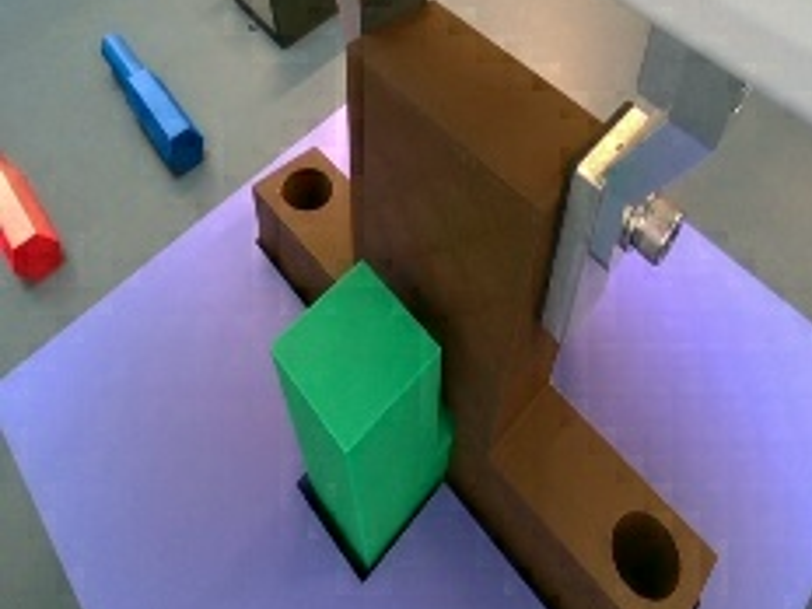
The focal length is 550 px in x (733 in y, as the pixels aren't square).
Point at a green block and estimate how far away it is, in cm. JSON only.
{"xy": [358, 379], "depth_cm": 12.9}
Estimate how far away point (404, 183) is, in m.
0.14
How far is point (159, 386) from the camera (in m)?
0.19
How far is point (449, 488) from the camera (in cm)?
17.9
